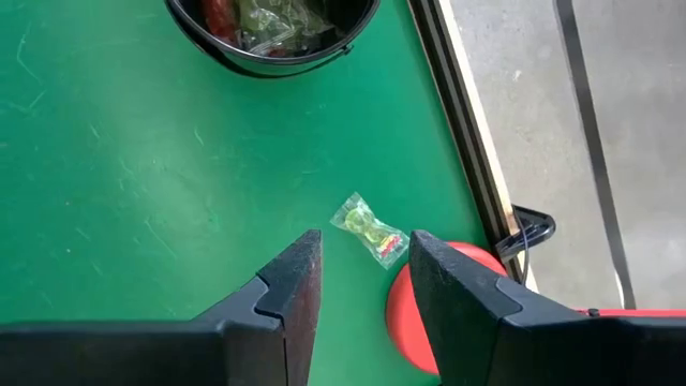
The z-distance from the camera to the spot at pixel (354, 265) is 367 mm.
Of the spot at pixel (545, 311) and the spot at pixel (472, 263), the one sitting further away is the spot at pixel (472, 263).
The estimated distance from the spot at pixel (34, 283) to the spot at pixel (472, 263) is 370 mm.
The 3D distance between the spot at pixel (72, 68) and the spot at pixel (250, 39) comes to 154 mm.
Between the spot at pixel (403, 132) and the spot at pixel (250, 39), the nearer to the camera turns out to be the spot at pixel (250, 39).
distance from the spot at pixel (545, 311) to the spot at pixel (354, 265) is roughly 312 mm
